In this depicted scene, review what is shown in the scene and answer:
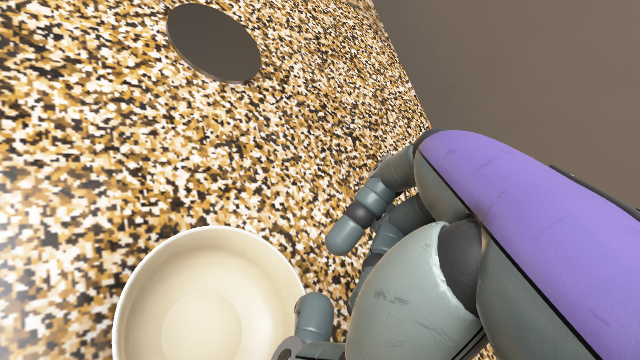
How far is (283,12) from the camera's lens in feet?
1.598

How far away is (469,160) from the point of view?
95mm

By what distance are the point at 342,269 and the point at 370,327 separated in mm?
262

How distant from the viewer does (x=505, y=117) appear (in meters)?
0.589

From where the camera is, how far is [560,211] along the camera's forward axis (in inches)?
2.64

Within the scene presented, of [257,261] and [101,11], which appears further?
[101,11]

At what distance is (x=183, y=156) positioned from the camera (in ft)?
0.988

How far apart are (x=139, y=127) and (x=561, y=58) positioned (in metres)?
0.559

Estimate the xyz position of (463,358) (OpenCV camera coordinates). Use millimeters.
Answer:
(32, 39, 81)

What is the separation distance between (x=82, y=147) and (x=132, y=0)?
17.0 cm

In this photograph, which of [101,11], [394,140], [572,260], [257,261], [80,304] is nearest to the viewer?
[572,260]

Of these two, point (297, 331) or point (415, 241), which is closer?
point (415, 241)

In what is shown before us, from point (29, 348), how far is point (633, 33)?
2.208ft

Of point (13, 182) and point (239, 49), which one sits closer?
point (13, 182)

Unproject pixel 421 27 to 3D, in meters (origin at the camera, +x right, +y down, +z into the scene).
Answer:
(0.194, -0.291, 0.705)

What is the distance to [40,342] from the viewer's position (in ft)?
0.651

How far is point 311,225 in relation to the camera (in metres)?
0.347

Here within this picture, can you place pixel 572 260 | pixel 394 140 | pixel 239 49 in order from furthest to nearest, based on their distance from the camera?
pixel 394 140 > pixel 239 49 > pixel 572 260

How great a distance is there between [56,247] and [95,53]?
163mm

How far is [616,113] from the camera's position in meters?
0.482

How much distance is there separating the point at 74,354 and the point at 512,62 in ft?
2.105

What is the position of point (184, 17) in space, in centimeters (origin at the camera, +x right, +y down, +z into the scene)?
(-13.5, -16.2, 36.8)

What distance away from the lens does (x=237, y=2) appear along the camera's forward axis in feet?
1.439
